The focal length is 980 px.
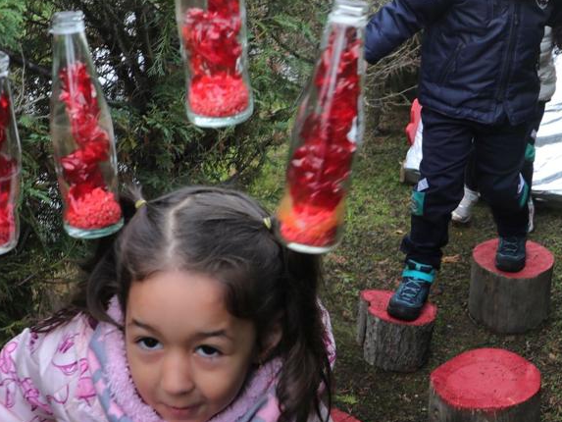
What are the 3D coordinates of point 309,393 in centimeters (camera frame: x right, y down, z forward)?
(6, 38, 203)

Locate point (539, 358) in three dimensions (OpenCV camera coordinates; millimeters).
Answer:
(1226, 699, 4679)

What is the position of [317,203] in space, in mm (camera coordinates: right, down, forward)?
(62, -13, 1690)

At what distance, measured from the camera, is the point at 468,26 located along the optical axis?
4.07m

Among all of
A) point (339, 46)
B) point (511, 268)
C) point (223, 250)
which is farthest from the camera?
point (511, 268)

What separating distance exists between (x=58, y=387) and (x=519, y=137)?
111 inches

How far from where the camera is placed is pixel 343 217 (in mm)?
1766

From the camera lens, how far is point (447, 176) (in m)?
4.31

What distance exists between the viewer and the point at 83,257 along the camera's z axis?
303cm

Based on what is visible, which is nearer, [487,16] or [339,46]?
[339,46]

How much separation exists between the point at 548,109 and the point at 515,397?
3.48 m

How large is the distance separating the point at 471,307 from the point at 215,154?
189 centimetres

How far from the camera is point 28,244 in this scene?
3.01m

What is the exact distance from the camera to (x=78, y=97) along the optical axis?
1.84m

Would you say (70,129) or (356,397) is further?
(356,397)

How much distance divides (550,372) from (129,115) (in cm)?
241

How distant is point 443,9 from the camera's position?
4.10 m

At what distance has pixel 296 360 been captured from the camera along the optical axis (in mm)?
2039

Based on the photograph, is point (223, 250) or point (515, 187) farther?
point (515, 187)

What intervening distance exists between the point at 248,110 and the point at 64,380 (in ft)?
2.35

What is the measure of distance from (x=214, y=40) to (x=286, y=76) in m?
2.63

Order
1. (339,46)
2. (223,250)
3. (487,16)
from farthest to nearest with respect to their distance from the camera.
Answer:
(487,16), (223,250), (339,46)

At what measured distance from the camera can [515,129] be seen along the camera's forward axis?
170 inches
